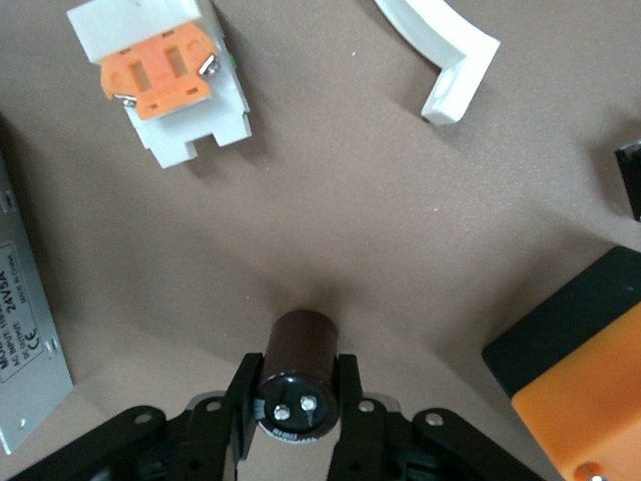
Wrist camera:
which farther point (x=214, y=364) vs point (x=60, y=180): Point (x=214, y=364).
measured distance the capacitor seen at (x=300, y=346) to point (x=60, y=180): 4.5 in.
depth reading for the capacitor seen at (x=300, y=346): 5.6 in.
